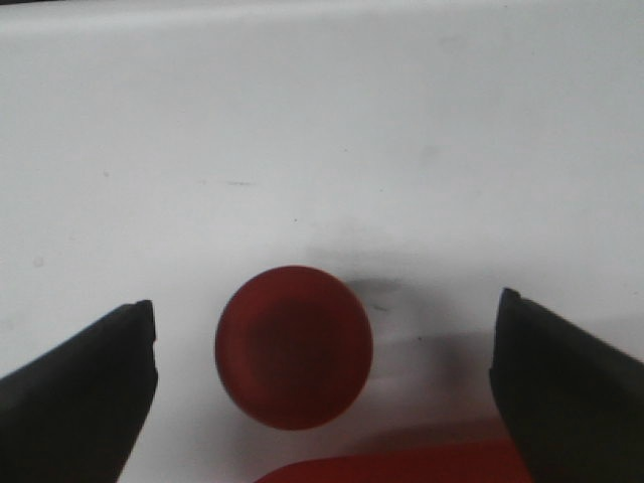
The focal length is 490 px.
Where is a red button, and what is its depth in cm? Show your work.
Location: (294, 346)
Edge pixels: (293, 266), (293, 429)
Span in the image = 429 - 266 = 163 px
Real span ≈ 3.8 cm
Depth = focal length × real span / span in the image = 490 × 3.8 / 163 = 11.4 cm
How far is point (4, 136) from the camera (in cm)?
21.1
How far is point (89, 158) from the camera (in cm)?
20.9
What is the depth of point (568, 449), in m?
0.080
